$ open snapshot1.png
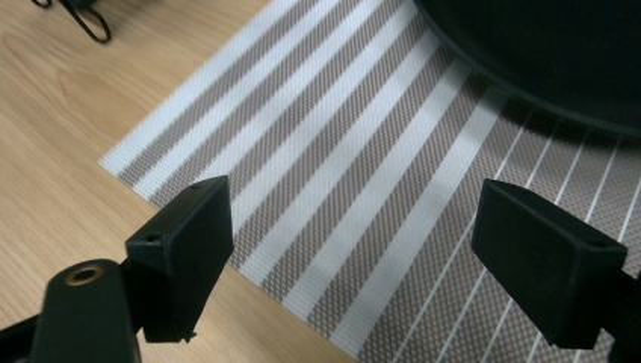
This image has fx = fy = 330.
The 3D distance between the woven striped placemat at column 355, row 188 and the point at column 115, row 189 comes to 114 millimetres.
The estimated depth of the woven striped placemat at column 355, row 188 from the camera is 148 millimetres.
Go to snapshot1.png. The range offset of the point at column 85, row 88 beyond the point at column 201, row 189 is 100 millimetres.
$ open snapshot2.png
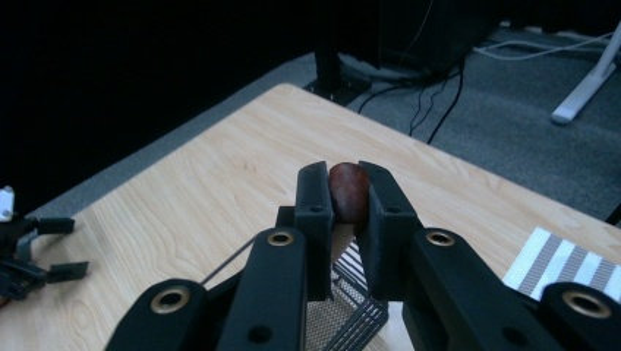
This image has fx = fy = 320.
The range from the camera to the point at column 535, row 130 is 1288 millimetres.
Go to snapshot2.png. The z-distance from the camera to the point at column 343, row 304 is 331 millimetres.
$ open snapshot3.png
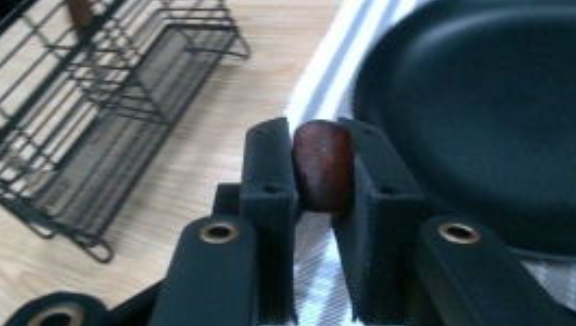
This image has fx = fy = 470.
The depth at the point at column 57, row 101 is 450 millimetres.
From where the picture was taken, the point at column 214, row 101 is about 380 millimetres away.
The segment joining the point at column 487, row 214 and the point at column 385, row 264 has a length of 177 millimetres.
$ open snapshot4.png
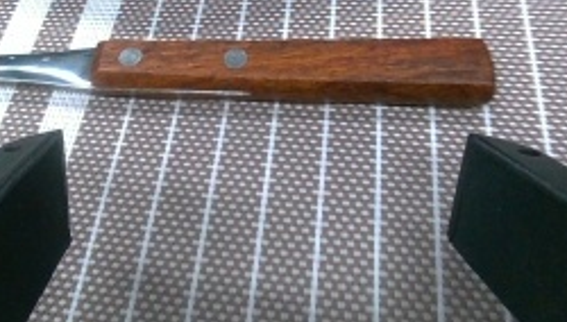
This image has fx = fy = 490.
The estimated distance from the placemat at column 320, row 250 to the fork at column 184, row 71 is 55 millimetres.
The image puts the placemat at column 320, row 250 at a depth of 111 millimetres.
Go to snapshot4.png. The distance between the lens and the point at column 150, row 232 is 112 millimetres.
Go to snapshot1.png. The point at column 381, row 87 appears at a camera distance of 171 millimetres.
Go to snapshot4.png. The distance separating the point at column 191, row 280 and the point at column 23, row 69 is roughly 75 millimetres.
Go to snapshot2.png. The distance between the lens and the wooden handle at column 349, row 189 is 92 millimetres.
